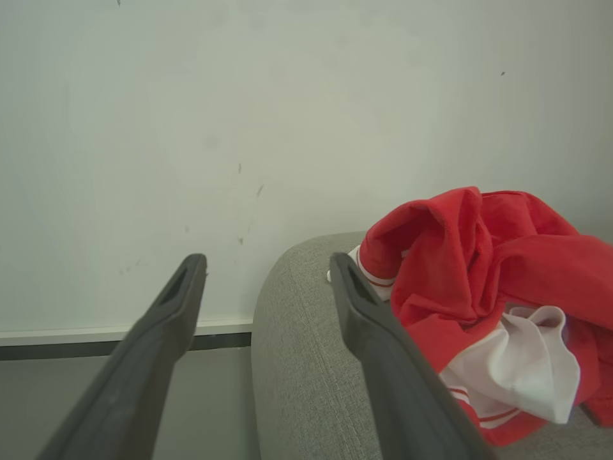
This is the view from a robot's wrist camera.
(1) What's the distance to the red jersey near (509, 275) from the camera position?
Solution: approximately 19.3 centimeters
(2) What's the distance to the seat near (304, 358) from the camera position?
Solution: approximately 25.8 centimeters
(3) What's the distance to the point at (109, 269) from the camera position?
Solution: approximately 49.7 centimeters
